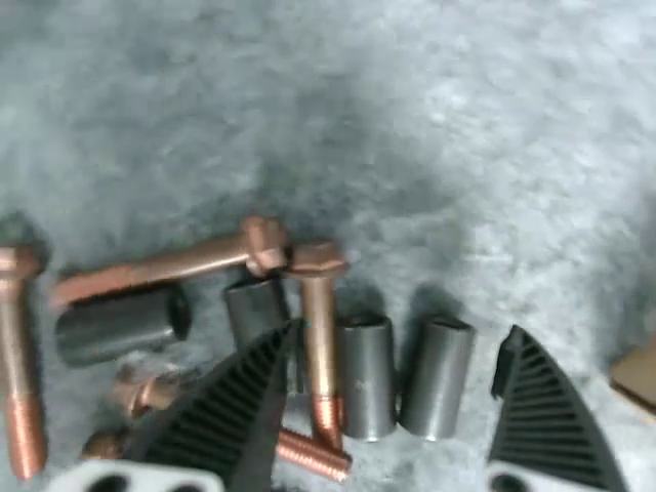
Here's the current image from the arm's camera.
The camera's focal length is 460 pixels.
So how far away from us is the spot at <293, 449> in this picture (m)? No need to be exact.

Depth: 0.14 metres.

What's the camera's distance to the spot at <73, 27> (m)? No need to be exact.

The camera is 0.14 metres from the spot at <73, 27>.

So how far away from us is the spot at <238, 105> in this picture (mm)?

About 140 millimetres from the camera.

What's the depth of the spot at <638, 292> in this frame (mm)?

Close to 143 millimetres.

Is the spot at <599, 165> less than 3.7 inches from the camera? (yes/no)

No

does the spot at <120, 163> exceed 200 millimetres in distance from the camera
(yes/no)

No

